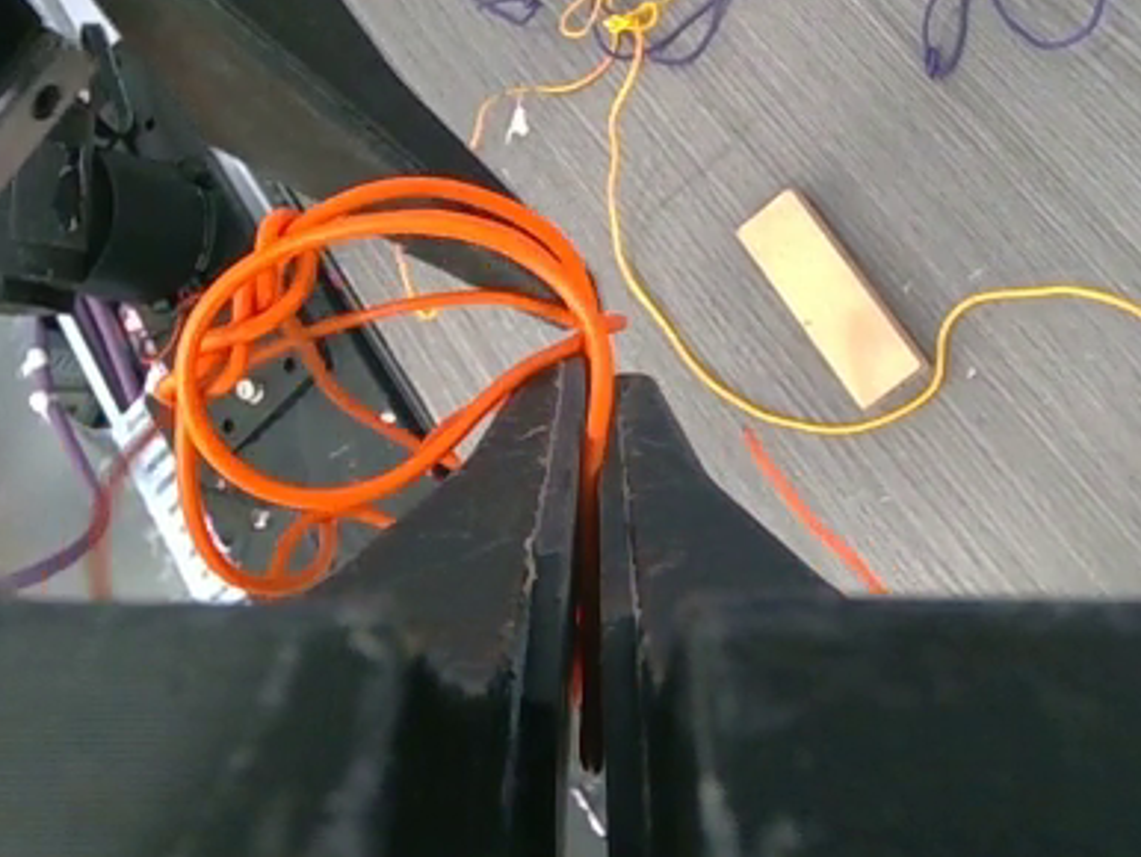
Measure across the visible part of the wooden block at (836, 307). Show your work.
Physical size ≈ 7.4 cm
Endpoints: (763, 207), (894, 386)
Size in the image = √((894 − 763)² + (386 − 207)²) = 222 px
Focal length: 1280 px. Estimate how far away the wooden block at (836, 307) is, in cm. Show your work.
Depth = focal length × physical size / size in the image = 1280 × 7.4 / 222 = 42.7 cm
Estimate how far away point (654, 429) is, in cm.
11.9
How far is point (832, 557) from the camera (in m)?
0.42
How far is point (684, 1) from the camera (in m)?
0.47
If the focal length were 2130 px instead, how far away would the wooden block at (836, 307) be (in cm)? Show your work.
Depth = focal length × physical size / size in the image = 2130 × 7.4 / 222 = 71.0 cm
